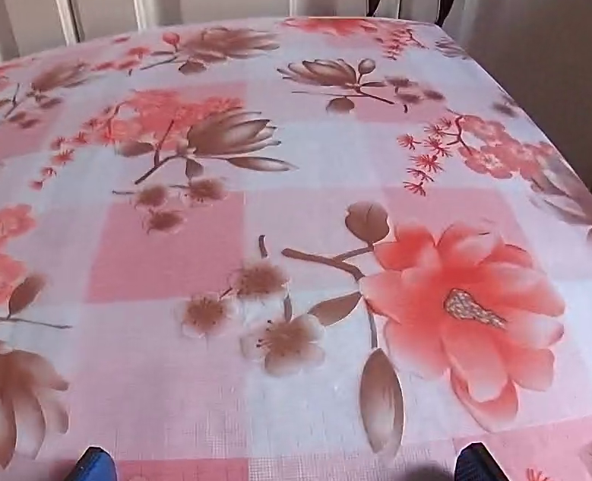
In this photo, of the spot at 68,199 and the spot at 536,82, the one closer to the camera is the spot at 68,199.
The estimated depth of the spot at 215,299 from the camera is 152 mm.
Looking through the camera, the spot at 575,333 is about 145 mm away.
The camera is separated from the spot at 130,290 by 154 mm.
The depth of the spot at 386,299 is 153 mm.
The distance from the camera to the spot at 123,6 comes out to 366 mm.
